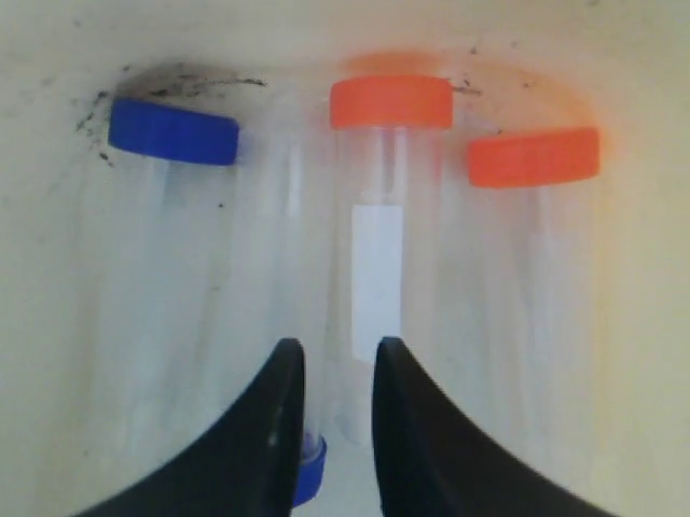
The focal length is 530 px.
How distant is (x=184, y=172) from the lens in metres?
0.167

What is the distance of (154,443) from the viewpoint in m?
0.176

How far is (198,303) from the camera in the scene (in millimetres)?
174

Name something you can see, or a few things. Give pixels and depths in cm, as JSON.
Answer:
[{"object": "white label", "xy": [377, 259], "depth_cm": 16.7}]

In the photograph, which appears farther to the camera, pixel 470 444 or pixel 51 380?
pixel 51 380

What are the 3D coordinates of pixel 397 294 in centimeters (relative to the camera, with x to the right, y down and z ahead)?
(1.7, 1.9, 16.9)

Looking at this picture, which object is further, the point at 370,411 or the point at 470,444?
the point at 370,411

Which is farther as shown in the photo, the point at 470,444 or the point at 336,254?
the point at 336,254

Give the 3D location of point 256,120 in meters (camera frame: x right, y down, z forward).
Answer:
(-0.027, -0.036, 0.164)

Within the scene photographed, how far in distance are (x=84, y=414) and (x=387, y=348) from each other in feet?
0.386

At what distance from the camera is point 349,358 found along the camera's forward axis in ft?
0.566

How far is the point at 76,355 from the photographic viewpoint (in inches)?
6.79

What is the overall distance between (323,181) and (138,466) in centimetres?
11.2

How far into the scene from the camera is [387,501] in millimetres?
102

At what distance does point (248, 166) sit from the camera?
168 millimetres

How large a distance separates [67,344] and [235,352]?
0.053 metres

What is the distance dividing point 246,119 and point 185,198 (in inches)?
1.25

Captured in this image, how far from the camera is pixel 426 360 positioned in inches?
6.81
